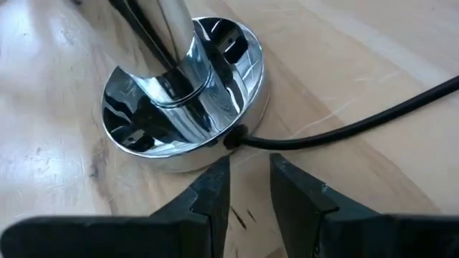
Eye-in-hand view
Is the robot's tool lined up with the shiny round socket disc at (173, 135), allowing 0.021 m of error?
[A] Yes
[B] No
B
